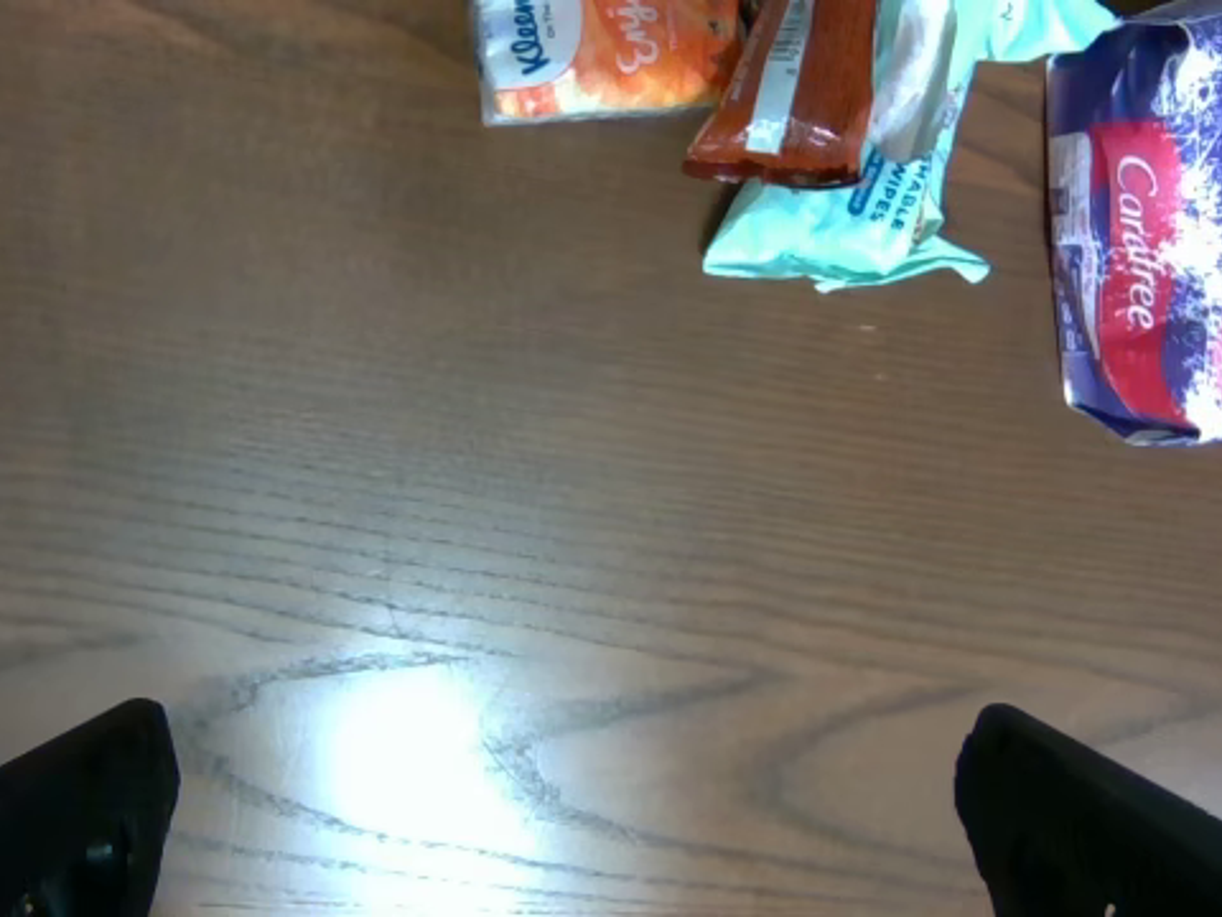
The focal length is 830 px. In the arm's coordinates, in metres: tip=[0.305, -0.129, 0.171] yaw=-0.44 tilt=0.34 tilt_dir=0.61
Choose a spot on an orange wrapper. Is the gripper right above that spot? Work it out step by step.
Orange wrapper: at (586, 59)
Spot straight below the gripper: (464, 471)
Gap right in the picture ≈ 0.031 m
Gap up in the picture ≈ 0.119 m
Picture right, in the arm's axes = (cos(yaw), sin(yaw)) = (cos(-0.44), sin(-0.44)) = (0.905, -0.426)
Picture up, in the arm's axes = (-sin(yaw), cos(yaw)) = (0.426, 0.905)
Move = gap right × picture right + gap up × picture up = 0.031 × (0.905, -0.426) + 0.119 × (0.426, 0.905) = (0.079, 0.094) m
Goal = tip + move = (0.305, -0.129) + (0.079, 0.094) = (0.384, -0.035) m
Distance to move = √(0.079² + 0.094²) = 0.123 m
Lined up (within 0.02 m)? 0.123 ≥ 0.02, so no
